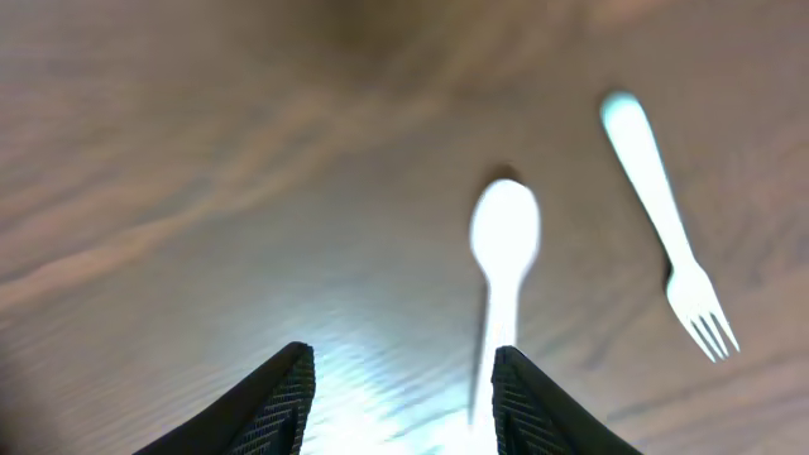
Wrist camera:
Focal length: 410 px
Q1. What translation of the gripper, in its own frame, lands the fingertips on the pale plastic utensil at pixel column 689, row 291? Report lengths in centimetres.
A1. You'd move 16.9 centimetres to the right, 6.3 centimetres down and 13.1 centimetres forward.

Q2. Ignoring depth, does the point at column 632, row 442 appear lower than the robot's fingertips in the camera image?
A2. Yes.

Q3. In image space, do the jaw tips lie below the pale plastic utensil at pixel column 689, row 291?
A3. Yes.

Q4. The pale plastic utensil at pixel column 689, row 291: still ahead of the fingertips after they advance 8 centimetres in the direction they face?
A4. Yes.

